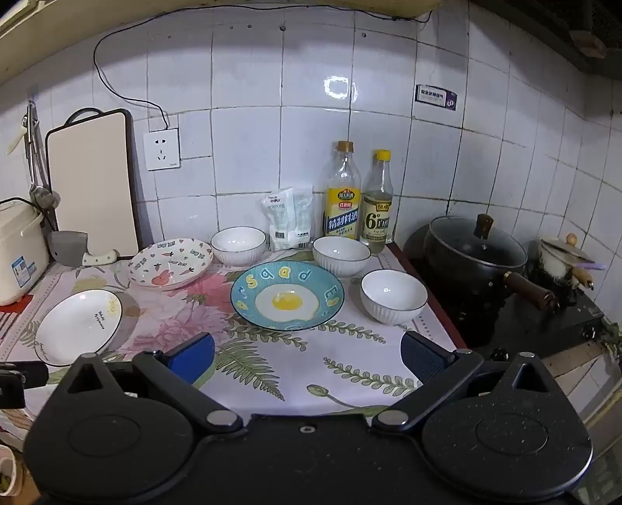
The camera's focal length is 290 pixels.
From where this photo was taken, how far away is the pot near column 476, row 253, in centimetres? Answer in a sentence.
The camera is separated from the pot near column 476, row 253 by 53.2 cm.
Tell me the distance from the viewpoint to the bottles near column 345, row 204. Report lengths in centimetres. Answer in a sentence.
Measured from the camera, the bottles near column 345, row 204 are 62.6 cm away.
I'm wondering how far the spot at pixel column 380, row 80 is from the pot near column 476, row 253. Report lengths in centimetres. Answer in a sentence.
A string stretched from the pot near column 476, row 253 to the spot at pixel column 380, row 80 would measure 43.2 cm.
Find the depth of the spot at pixel column 194, row 206. Report lengths in centimetres. Answer in a sentence.
Looking through the camera, the spot at pixel column 194, row 206 is about 65.3 cm away.
Let me know the depth of the spot at pixel column 380, row 80. Report lengths in centimetres. Answer in a sentence.
The spot at pixel column 380, row 80 is at a depth of 53.2 cm.
how far between the bottles near column 345, row 204 and the spot at pixel column 186, row 286
Report lengths in centimetres. Answer in a sentence.
The straight-line distance between the bottles near column 345, row 204 and the spot at pixel column 186, row 286 is 38.2 cm.
Estimate how far from the lens the spot at pixel column 186, row 286 is. Report lengths in centimetres. Answer in a sentence.
The distance from the camera to the spot at pixel column 186, row 286 comes out to 55.6 cm.
If I'm looking through this camera, how far away is the spot at pixel column 174, row 159, in centimetres? Answer in a sentence.
The distance from the camera to the spot at pixel column 174, row 159 is 57.8 cm.
